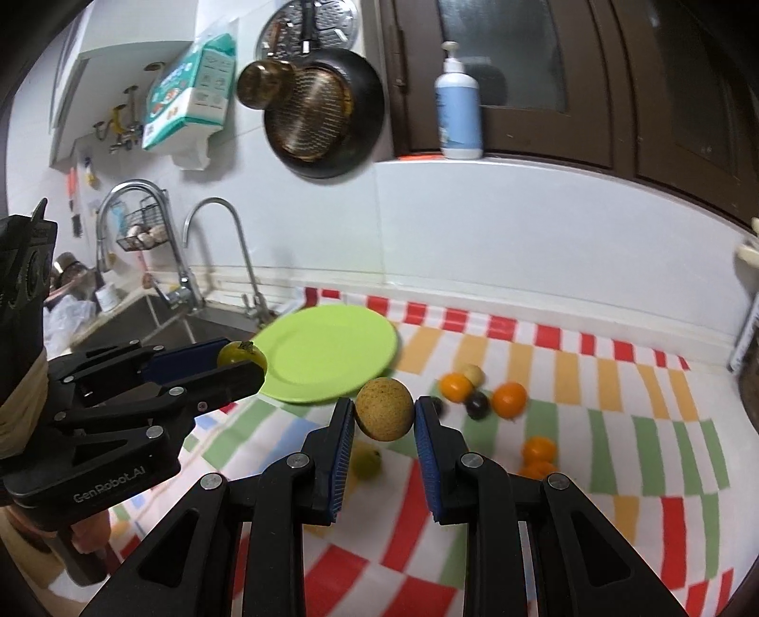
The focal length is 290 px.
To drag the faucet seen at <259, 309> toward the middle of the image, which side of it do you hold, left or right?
right

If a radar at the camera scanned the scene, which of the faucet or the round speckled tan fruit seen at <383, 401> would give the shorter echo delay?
the round speckled tan fruit

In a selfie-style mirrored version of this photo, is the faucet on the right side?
yes

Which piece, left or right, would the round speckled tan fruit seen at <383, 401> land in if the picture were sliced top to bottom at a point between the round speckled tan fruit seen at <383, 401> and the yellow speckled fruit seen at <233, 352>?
right

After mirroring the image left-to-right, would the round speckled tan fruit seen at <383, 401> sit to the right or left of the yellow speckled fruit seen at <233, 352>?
left

